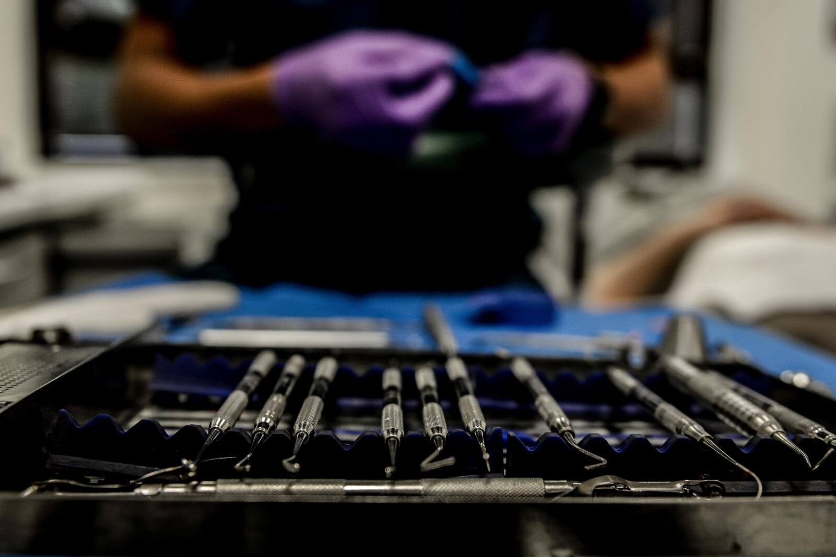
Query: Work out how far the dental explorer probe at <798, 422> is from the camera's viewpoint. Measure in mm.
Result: 280
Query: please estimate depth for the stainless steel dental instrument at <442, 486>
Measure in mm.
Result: 242
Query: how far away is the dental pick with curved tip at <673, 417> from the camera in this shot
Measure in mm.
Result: 286
